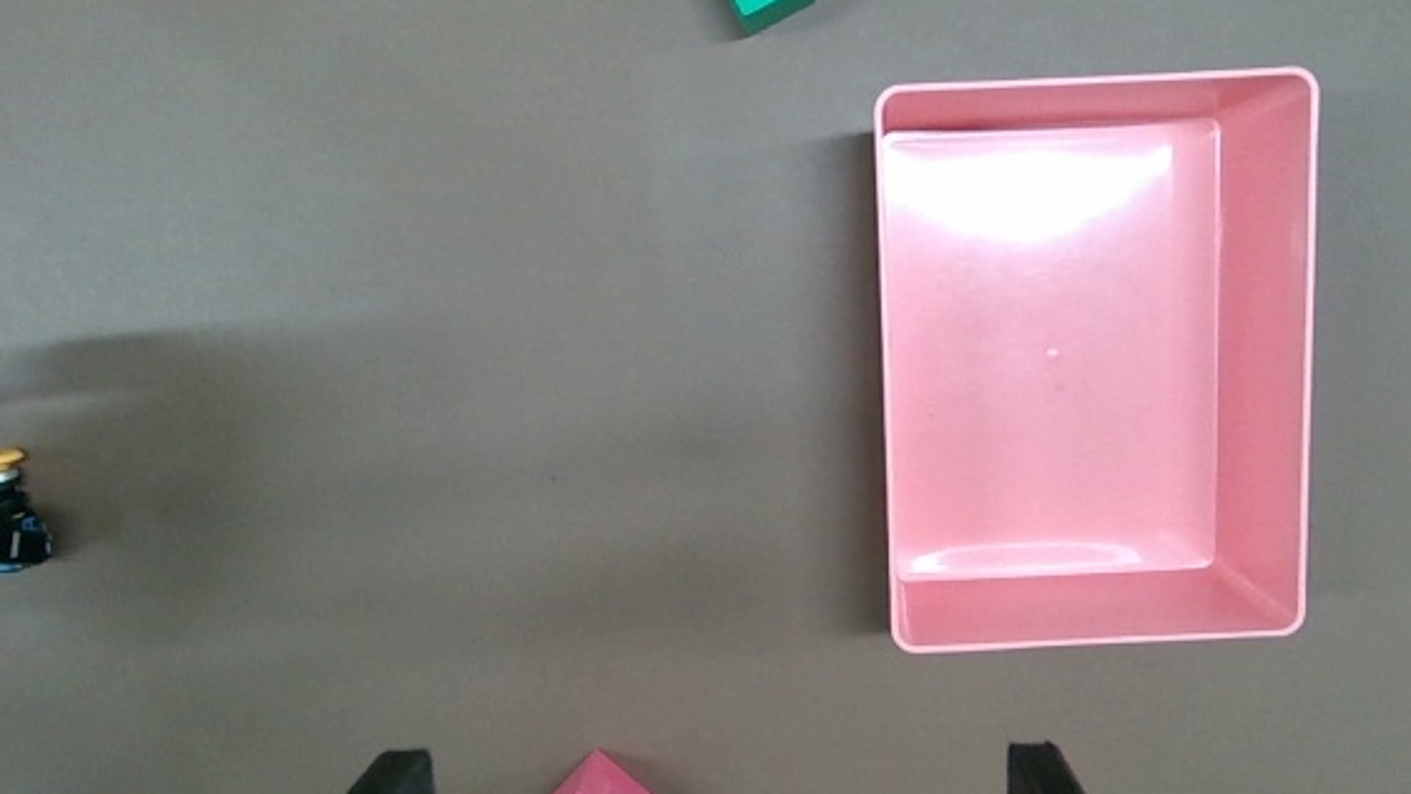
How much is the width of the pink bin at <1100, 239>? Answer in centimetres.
roughly 25.1cm
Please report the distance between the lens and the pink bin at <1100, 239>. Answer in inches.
The depth is 24.7in.
